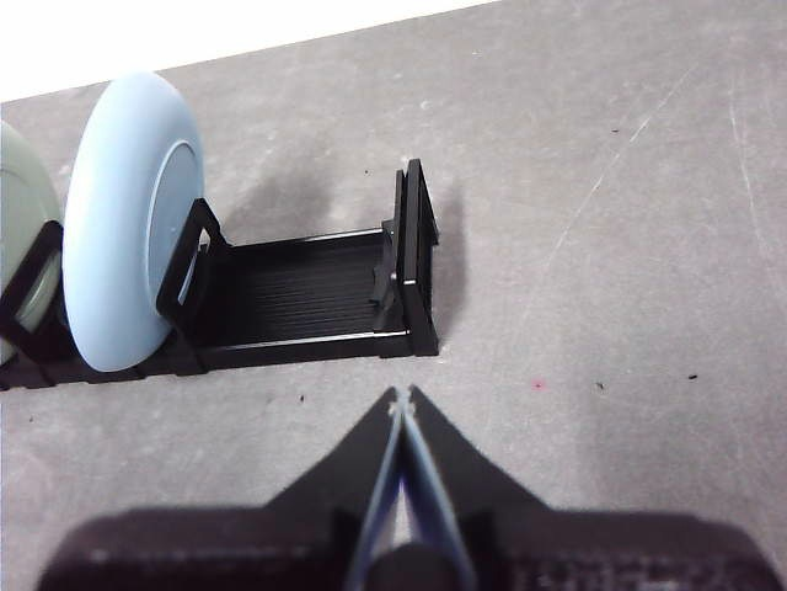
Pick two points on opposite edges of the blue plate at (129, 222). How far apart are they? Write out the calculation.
Physical span ≈ 18.2 cm
Edge pixels: (93, 368), (163, 77)
Span in pixels = √((163 - 93)² + (368 - 77)²) = 299 px
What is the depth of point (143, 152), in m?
0.306
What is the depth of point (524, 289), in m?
0.399
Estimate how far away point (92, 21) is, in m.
0.715
